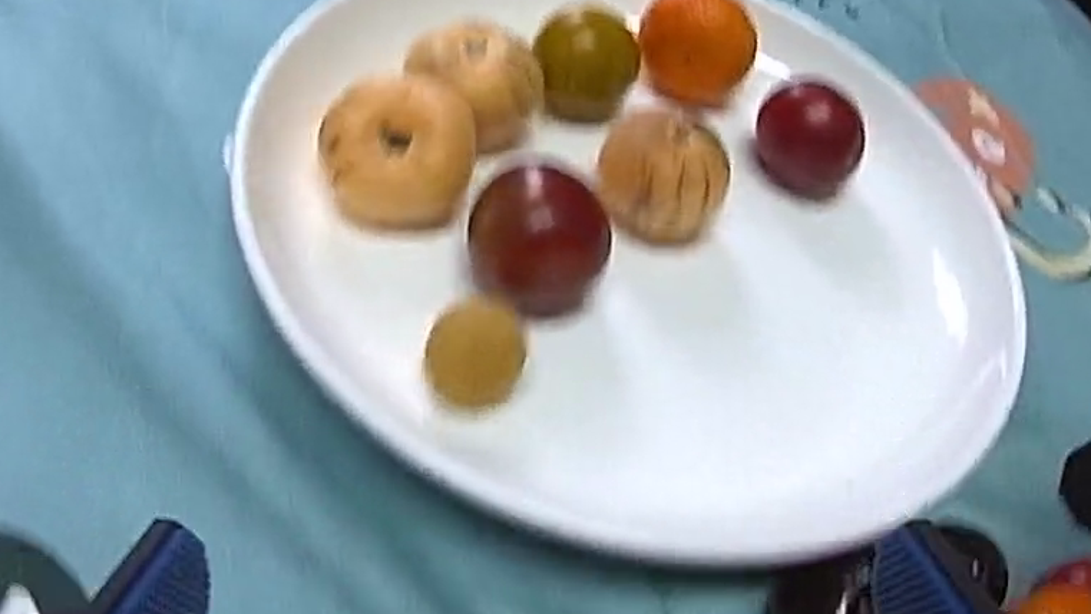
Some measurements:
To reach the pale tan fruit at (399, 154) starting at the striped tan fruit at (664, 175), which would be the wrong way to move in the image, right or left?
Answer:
right
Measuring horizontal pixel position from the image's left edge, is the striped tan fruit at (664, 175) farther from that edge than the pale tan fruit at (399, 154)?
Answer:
yes
